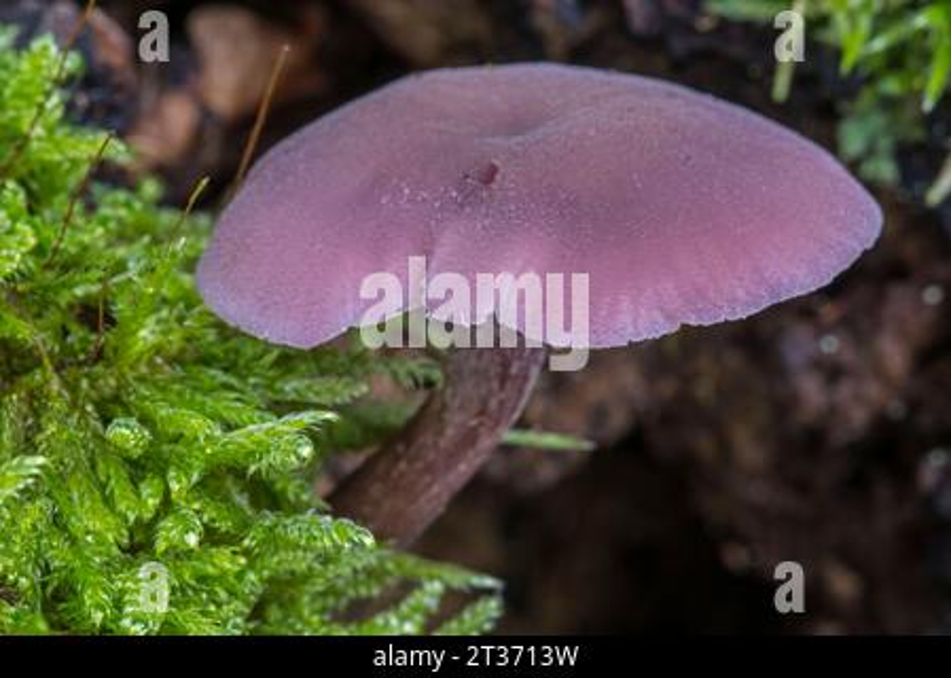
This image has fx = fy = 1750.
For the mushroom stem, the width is 0.005m.
